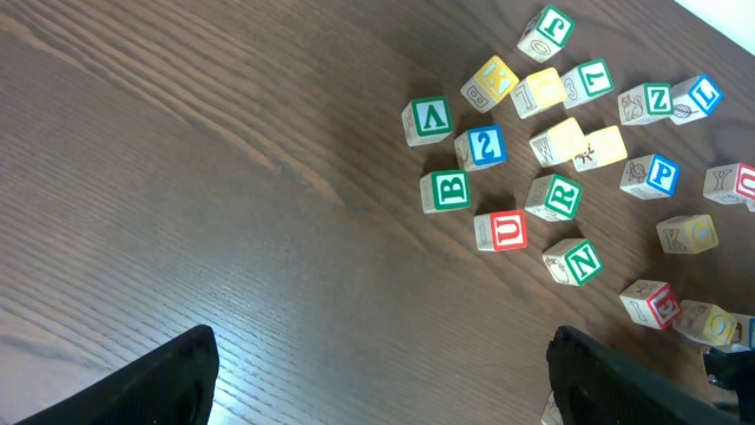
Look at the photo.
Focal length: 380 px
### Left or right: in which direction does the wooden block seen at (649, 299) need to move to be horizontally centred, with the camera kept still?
left

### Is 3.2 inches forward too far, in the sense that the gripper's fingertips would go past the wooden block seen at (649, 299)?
no

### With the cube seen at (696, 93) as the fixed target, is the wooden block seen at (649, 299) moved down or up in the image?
up

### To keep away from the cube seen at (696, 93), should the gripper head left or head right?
left

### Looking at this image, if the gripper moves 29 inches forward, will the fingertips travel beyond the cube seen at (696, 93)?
yes

